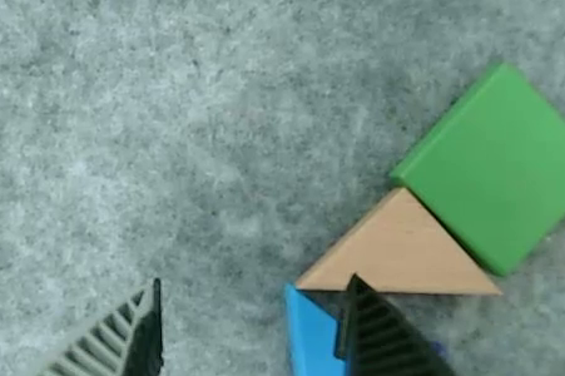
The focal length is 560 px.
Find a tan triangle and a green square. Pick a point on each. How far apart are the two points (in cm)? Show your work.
Tan triangle: at (399, 248), depth ≈ 13.0 cm
Green square: at (502, 167), depth ≈ 12.8 cm
Offset across the image ≈ 2.9 cm
Depth offset = 13.0 − 12.8 = 0.2 cm
Distance = √(offset across the image² + depth offset²) = √(2.9² + 0.2²) = 2.9 cm
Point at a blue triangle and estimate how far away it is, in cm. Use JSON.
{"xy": [318, 371], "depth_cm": 13.5}
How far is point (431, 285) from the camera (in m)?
0.131
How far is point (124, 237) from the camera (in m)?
0.138
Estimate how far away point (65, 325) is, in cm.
14.0
